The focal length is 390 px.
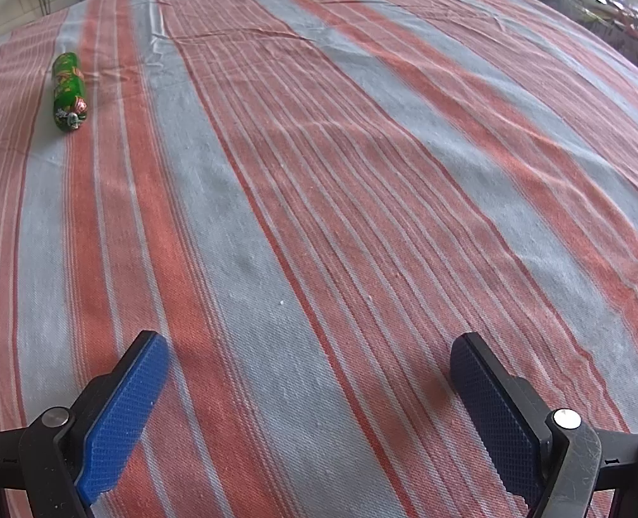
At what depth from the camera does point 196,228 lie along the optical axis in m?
0.138

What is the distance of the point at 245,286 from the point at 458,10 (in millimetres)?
299

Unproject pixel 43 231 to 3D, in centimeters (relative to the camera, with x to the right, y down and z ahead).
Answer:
(-11.7, -1.0, 13.6)

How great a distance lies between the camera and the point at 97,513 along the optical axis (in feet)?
0.269

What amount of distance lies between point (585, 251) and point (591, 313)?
0.095 ft

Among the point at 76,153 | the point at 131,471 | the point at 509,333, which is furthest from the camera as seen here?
the point at 76,153

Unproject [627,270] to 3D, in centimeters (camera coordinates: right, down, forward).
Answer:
(13.3, 0.8, 12.9)

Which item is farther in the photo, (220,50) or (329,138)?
(220,50)

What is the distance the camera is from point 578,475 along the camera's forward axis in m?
0.052

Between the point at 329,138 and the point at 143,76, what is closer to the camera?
the point at 329,138

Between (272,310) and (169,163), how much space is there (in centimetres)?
8.5

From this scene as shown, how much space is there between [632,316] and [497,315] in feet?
0.217

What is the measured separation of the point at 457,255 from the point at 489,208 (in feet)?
0.096

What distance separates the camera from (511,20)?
269 millimetres

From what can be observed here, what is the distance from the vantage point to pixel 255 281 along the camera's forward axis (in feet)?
0.418

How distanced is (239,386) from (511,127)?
0.175 metres

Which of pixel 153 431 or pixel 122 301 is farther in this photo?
pixel 122 301

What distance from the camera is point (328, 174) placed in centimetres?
15.4

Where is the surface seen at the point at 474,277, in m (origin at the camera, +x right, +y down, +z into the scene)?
(0.054, 0.007, 0.129)

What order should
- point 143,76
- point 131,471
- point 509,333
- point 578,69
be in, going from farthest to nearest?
point 578,69, point 143,76, point 509,333, point 131,471

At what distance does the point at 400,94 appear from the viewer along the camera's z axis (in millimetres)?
188

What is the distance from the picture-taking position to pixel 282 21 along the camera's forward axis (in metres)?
0.241

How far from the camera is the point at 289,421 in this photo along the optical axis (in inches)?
4.04
